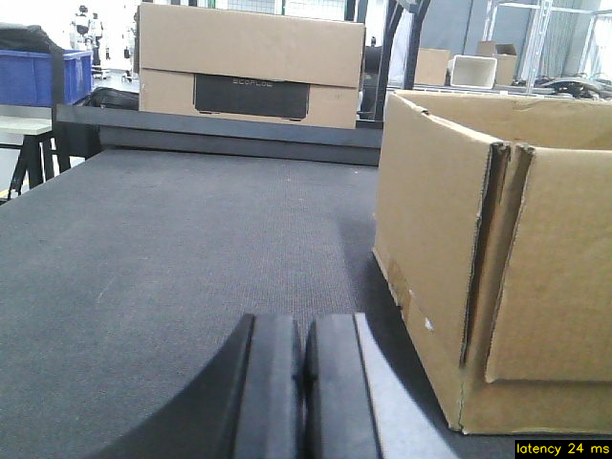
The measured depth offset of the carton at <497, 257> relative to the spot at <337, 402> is 0.194 meters.
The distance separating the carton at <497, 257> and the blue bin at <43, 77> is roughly 1.457 meters.
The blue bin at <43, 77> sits 1.385 meters from the camera.
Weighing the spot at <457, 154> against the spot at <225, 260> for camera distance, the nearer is the spot at <457, 154>.
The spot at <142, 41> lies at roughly 0.942 meters from the camera.
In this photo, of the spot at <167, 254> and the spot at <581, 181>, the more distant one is the spot at <167, 254>.
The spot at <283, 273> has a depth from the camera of 0.506 meters.
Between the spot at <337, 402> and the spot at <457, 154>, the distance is 0.250 meters.
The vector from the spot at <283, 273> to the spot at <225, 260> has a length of 0.069 meters.
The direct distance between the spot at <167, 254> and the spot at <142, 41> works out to 0.584 meters.
